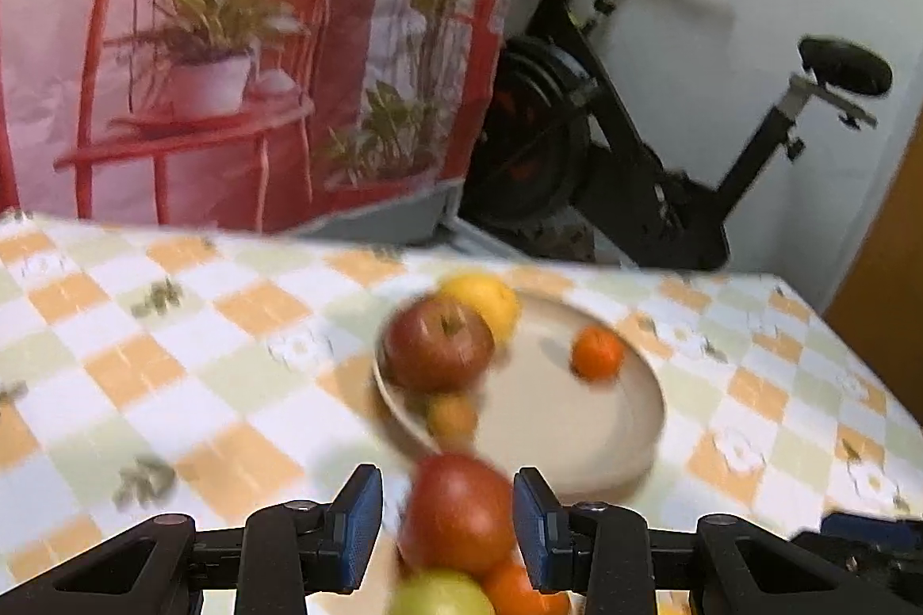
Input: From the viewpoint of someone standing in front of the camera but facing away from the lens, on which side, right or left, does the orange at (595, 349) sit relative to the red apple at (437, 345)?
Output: right
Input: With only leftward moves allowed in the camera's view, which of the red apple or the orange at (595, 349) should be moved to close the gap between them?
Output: the orange
